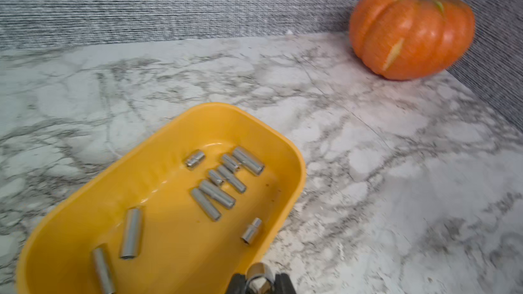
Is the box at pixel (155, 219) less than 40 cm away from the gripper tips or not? Yes
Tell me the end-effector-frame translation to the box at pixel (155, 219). 11.1 cm left, 7.1 cm down and 12.0 cm forward
